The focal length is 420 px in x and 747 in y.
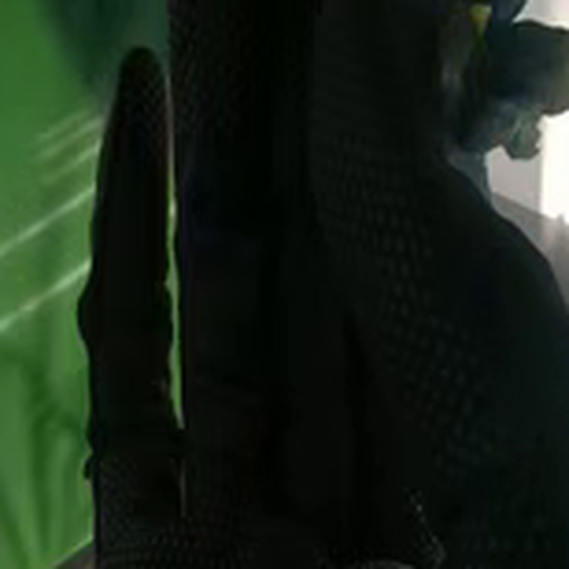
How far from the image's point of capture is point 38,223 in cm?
118.4

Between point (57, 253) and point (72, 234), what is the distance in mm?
53

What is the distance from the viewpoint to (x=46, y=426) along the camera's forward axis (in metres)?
1.288

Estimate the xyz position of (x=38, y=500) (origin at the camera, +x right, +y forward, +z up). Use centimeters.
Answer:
(-81.8, 132.1, -40.5)

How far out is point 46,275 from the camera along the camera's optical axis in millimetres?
1212

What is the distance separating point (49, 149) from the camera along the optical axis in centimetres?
116.6

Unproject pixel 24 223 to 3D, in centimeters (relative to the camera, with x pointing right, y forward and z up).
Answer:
(-75.9, 116.7, 10.0)

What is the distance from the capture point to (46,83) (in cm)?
113.5

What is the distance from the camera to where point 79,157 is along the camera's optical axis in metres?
1.200

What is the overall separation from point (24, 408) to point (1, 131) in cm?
47.7

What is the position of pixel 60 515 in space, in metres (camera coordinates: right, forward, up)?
(-0.767, 1.366, -0.446)

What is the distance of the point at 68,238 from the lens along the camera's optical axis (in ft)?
4.010

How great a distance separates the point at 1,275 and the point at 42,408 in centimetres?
26.7

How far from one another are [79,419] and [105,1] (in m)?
0.861

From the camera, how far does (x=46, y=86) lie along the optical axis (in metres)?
1.136

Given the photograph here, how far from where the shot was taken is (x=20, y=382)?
1228 mm
